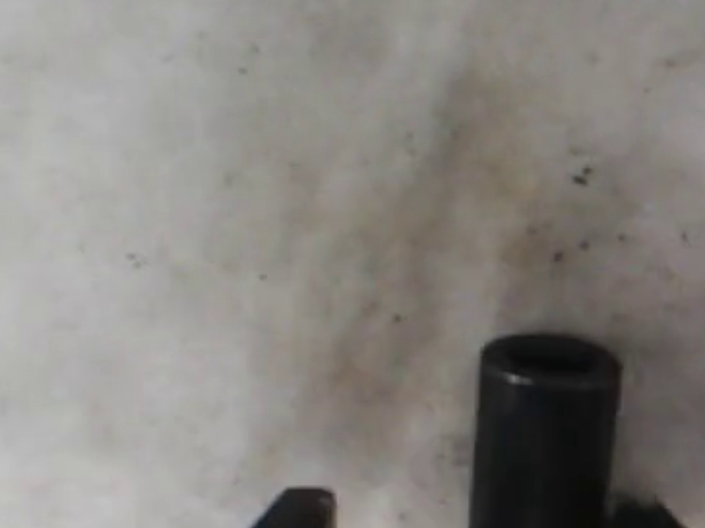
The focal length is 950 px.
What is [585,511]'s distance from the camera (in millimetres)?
115

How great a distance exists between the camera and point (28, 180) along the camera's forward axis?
135mm

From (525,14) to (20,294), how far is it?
79 mm

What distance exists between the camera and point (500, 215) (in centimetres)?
12.2

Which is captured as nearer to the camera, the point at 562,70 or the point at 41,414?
the point at 562,70

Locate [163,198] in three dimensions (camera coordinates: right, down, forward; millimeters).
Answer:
(-25, -9, 131)

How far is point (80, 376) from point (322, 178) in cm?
4.7

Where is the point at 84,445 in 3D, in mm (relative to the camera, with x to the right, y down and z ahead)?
(-39, 27, 144)

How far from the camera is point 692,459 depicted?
0.410 feet

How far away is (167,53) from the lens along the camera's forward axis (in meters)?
0.126

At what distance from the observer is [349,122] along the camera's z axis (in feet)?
0.403

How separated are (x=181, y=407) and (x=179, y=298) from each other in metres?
0.016

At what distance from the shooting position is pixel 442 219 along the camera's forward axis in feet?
0.406

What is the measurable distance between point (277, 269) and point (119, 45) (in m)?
0.035

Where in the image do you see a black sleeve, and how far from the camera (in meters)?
[547,482], 0.114 meters

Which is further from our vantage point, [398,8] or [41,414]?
[41,414]

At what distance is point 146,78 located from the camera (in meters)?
0.127

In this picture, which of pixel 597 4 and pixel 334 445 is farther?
pixel 334 445
